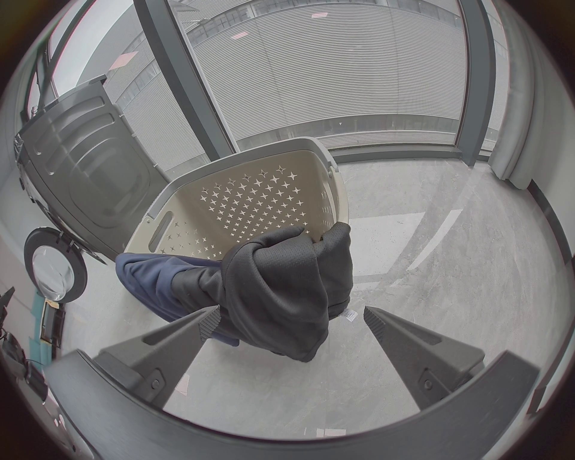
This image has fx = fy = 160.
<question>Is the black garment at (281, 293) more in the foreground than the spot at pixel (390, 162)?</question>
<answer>Yes</answer>
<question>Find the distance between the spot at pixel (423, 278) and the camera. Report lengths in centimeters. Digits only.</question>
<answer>36</answer>
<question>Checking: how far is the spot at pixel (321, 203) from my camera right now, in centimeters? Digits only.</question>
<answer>32</answer>
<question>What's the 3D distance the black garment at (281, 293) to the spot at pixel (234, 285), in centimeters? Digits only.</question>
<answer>4</answer>
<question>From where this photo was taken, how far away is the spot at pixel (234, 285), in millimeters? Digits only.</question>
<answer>123</answer>
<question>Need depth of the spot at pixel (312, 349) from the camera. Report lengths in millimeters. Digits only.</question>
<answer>163</answer>
